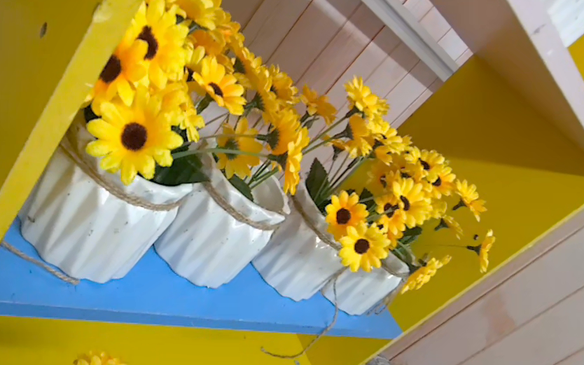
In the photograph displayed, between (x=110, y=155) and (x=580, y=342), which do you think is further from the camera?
(x=580, y=342)

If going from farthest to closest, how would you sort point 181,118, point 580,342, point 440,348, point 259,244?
1. point 440,348
2. point 580,342
3. point 259,244
4. point 181,118

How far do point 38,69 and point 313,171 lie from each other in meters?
0.314

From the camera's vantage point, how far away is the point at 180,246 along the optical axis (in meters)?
0.333

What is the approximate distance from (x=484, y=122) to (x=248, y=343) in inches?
14.13

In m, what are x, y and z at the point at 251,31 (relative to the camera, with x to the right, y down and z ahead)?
(-0.059, -0.185, 0.629)

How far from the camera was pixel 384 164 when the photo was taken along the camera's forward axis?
48.0 centimetres

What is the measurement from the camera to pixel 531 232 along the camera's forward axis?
1.719 ft

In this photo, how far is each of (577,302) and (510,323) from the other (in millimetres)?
96

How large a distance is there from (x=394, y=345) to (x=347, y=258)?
0.651 metres

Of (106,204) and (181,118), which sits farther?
(106,204)

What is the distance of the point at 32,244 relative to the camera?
10.16 inches

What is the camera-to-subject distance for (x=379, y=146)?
43.0cm

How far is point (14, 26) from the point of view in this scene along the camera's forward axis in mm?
201

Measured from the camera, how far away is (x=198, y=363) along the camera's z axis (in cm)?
48.4

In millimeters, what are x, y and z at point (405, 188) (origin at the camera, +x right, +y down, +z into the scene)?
(81, 6, 380)

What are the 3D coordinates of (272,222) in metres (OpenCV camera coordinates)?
(-0.017, 0.028, 0.341)

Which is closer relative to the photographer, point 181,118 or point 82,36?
point 82,36

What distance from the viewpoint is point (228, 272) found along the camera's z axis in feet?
1.165

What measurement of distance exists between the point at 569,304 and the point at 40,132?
2.769 feet

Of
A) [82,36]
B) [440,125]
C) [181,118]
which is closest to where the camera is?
[82,36]

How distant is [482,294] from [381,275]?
1.555 feet

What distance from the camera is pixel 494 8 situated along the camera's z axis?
0.278 meters
